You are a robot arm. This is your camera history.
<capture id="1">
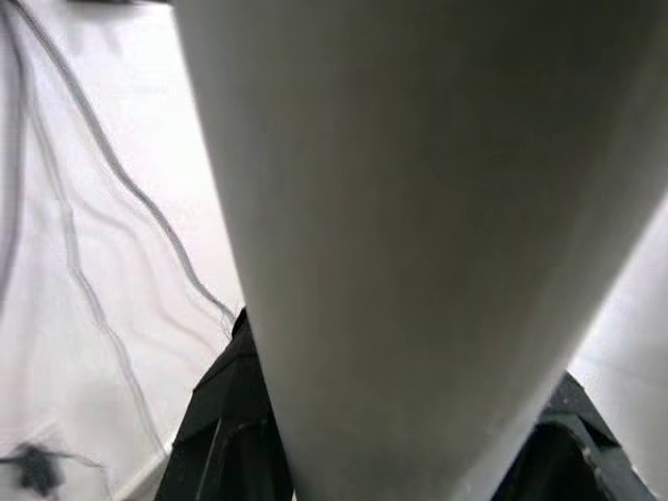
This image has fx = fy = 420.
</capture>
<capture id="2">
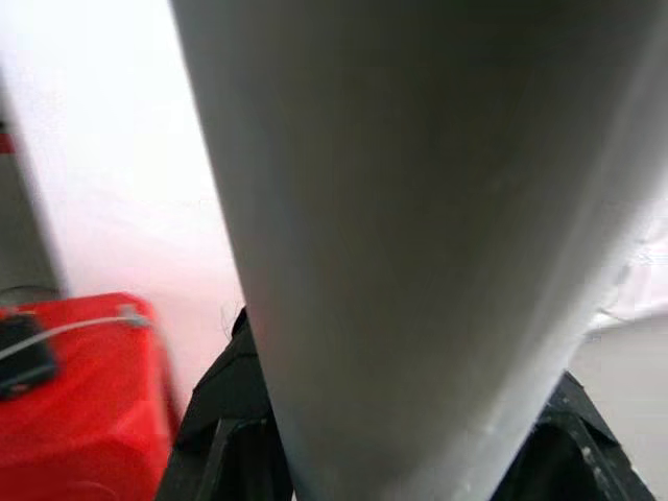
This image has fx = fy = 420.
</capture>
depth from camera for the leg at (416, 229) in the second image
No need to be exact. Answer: Its depth is about 5 cm.
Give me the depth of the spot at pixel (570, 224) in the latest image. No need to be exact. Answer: Depth: 5 cm.
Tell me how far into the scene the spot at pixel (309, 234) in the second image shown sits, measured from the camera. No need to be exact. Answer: Approximately 6 cm.
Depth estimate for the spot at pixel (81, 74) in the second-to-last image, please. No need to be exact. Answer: Maybe 43 cm.
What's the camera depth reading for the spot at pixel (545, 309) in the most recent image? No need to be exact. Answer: 6 cm.
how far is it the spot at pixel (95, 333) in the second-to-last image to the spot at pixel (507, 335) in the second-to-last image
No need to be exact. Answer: Best guess: 59 cm.
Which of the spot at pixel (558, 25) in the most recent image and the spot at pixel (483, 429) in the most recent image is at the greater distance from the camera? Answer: The spot at pixel (483, 429) in the most recent image is deeper.
